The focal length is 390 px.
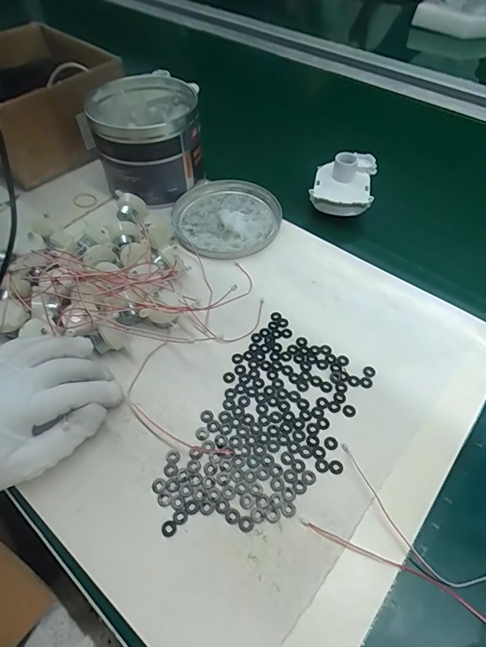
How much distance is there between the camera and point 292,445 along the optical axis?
0.315m

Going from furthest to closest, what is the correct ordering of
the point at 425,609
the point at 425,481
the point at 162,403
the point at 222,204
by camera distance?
the point at 222,204 → the point at 162,403 → the point at 425,481 → the point at 425,609

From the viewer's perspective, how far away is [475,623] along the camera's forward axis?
0.246 meters

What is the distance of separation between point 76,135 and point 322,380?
20.33 inches

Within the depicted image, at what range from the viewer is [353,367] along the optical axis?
35.6cm

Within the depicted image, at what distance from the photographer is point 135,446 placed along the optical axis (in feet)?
1.029

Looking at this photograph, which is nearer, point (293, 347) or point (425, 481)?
point (425, 481)

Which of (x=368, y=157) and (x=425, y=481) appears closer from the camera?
(x=425, y=481)

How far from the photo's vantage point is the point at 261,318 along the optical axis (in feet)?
1.271

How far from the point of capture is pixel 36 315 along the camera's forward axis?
35.9 cm

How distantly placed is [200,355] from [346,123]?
707 millimetres

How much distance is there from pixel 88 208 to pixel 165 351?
23.9 cm

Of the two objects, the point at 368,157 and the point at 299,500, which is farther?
the point at 368,157

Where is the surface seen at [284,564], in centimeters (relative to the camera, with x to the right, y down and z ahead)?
(2.8, 16.3, 26.4)

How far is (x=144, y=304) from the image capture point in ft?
1.184

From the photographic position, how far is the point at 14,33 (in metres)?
0.546

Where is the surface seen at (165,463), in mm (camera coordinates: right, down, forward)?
(-61, 109, 305)

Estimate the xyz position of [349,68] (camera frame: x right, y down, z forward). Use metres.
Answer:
(0.196, -0.472, 0.731)

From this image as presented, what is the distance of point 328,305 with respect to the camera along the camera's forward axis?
40.1 centimetres

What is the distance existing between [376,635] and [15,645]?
0.312 metres

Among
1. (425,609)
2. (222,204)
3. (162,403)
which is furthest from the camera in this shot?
(222,204)

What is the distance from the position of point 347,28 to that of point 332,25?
97 mm

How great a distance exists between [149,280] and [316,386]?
0.623 ft
